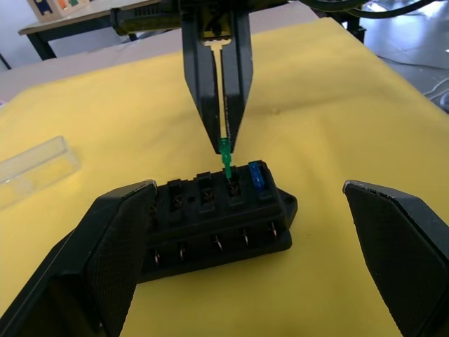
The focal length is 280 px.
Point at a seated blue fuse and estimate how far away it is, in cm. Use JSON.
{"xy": [256, 175], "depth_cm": 14.3}
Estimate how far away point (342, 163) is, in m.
0.183
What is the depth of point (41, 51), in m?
1.135
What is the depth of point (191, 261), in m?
0.143
